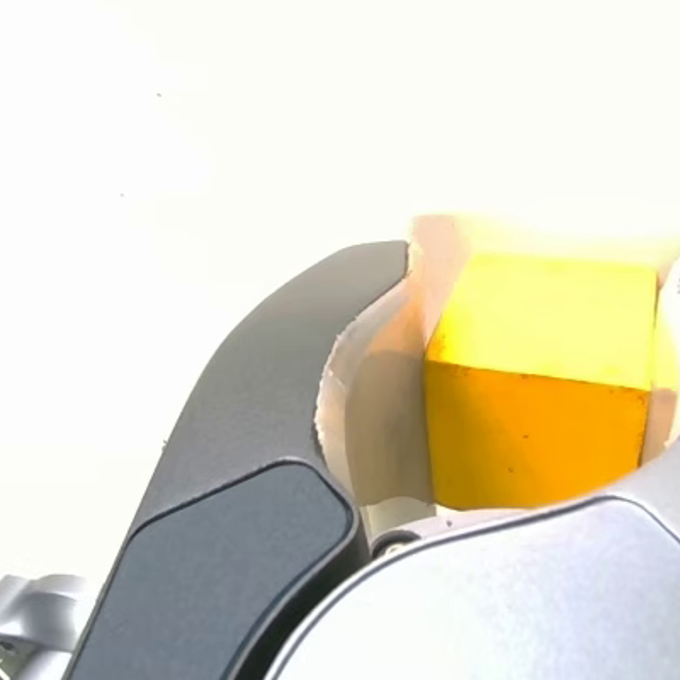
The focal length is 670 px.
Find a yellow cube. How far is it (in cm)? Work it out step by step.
Position in the image: (538, 364)
Endpoints: (423, 378), (649, 392)
Apparent span = √((649 − 423)² + (392 − 378)²) = 226 px
Actual span ≈ 3.8 cm
Depth = focal length × actual span / apparent span = 670 × 3.8 / 226 = 11.3 cm
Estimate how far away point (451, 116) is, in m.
0.134
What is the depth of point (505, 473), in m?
0.122
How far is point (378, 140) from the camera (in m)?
0.141
